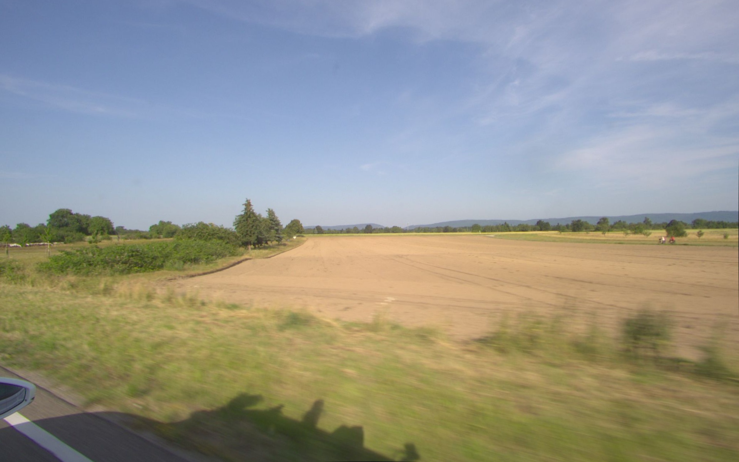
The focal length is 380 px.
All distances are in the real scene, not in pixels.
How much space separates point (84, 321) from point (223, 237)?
4046 centimetres

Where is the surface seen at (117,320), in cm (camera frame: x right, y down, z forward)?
(-504, 158, 754)

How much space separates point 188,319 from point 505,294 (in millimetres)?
10836

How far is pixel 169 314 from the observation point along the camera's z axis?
876 cm

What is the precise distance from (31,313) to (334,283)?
38.9 ft

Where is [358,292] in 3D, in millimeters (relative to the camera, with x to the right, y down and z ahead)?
(-451, 2092, 15251)

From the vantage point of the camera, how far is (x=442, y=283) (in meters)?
17.8

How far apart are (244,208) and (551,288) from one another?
62818mm

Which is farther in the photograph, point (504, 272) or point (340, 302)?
point (504, 272)

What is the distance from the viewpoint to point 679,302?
37.8 ft

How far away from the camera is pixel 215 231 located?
46.8m

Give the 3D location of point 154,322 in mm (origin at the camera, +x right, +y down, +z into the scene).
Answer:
(-4315, 1618, 7560)

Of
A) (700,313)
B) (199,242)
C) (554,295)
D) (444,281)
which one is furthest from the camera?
(199,242)

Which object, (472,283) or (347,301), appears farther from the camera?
(472,283)

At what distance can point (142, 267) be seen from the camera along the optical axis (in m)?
26.2

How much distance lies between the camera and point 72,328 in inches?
274

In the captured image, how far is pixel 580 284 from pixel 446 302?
8205 mm

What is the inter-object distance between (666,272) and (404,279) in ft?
49.3

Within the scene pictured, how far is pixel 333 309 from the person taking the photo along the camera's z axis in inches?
468

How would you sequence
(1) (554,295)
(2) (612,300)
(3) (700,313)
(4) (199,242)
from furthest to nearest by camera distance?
(4) (199,242)
(1) (554,295)
(2) (612,300)
(3) (700,313)

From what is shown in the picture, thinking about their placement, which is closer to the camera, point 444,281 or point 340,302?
point 340,302

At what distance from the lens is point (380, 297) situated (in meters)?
13.6

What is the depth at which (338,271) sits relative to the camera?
27.3 m
